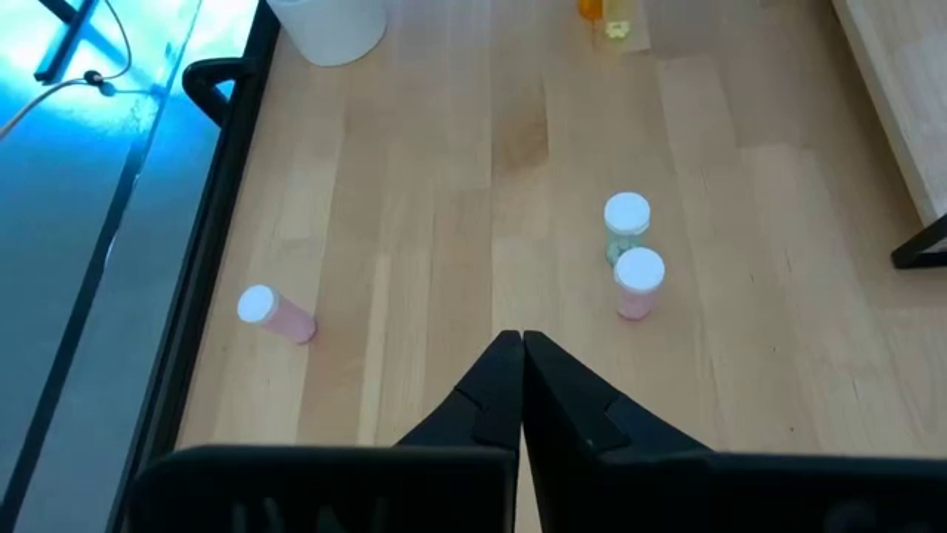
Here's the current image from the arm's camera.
Operator: Tell me the gap between the fingertips and the pink bottle located at (264, 310). (in mm) Roughly is fine.
Robot: About 252 millimeters from the pink bottle located at (264, 310).
Operator: Distance from the jaw tips to the small white bottle located at (626, 206) along the approach axis (mm)? Roughly is fine.
Robot: 186 millimeters more.
Operator: 240 millimeters forward along the gripper axis — would that still leave it short of the white cap located at (639, 267)? (Y/N)
Robot: N
Operator: Give the horizontal offset in the image from the fingertips to the small white bottle located at (626, 206). (in mm) Roughly is fine.
Robot: Approximately 78 millimeters right.
Operator: Should the TCP slide left or right to align with the white cap located at (639, 267)?
Robot: For the white cap located at (639, 267), it's right.
